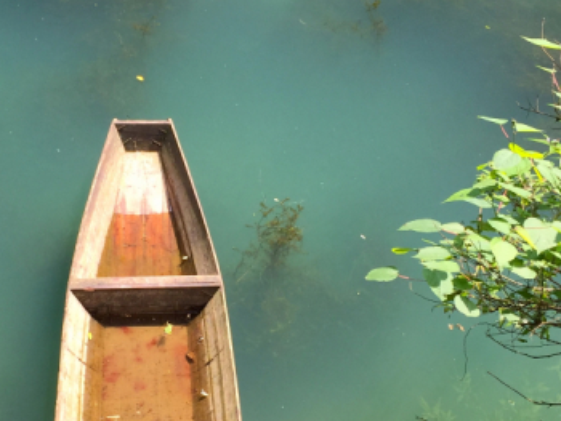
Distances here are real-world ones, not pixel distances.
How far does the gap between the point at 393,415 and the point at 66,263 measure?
103 inches

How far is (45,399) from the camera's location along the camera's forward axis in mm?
4590

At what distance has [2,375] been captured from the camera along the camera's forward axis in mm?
4707

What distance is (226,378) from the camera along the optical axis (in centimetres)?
446

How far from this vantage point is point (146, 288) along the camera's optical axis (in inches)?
190

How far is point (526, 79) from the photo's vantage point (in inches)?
285

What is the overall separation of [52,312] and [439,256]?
343 cm

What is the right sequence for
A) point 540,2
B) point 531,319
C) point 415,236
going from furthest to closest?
point 540,2 > point 415,236 > point 531,319

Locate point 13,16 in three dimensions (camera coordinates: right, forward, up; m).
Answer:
(-2.68, 6.96, 1.94)

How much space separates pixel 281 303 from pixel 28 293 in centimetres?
191

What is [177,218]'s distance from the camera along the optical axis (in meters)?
5.56

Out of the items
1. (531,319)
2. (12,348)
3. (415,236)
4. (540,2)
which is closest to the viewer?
(531,319)

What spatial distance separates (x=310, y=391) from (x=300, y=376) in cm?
12

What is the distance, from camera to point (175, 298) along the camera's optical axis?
4.95 m

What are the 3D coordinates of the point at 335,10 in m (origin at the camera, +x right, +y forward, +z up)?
(0.54, 7.67, 2.06)

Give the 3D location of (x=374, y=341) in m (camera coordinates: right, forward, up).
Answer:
(0.66, 5.34, -0.97)

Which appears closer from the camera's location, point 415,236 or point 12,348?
point 12,348

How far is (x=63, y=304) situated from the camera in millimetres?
5110

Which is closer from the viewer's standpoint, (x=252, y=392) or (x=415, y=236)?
(x=252, y=392)

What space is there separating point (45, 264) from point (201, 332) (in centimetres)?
138

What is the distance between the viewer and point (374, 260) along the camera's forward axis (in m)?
5.73

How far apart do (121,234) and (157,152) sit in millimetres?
839

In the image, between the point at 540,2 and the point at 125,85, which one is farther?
the point at 540,2
